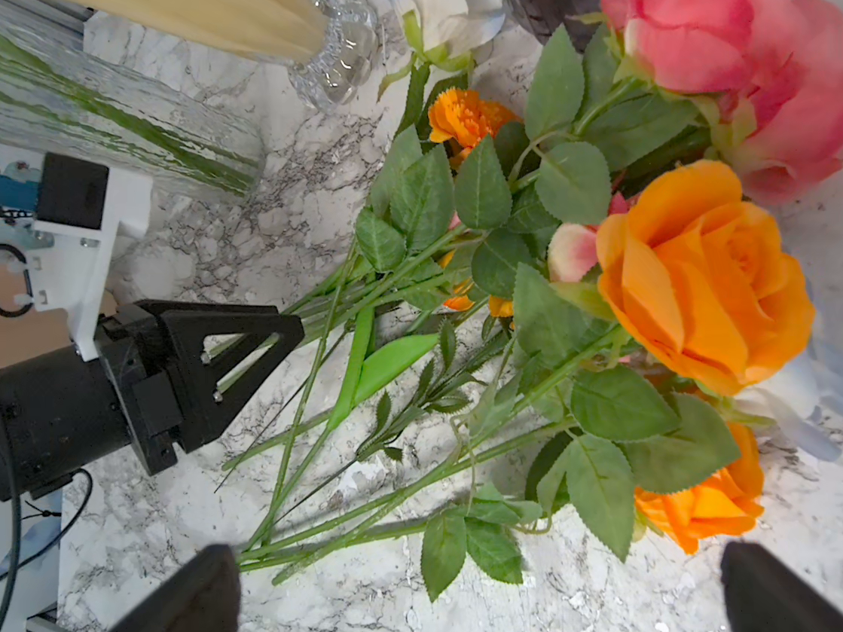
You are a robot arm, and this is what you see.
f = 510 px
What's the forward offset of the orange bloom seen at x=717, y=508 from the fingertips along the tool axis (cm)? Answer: 8.7 centimetres
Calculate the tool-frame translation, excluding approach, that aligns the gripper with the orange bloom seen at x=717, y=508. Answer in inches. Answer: Right by 4.0 inches / down by 3.1 inches
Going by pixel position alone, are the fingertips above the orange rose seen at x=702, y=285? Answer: No
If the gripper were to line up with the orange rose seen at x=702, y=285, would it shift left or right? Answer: Right
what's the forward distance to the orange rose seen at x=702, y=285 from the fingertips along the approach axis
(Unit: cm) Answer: 7.8 centimetres
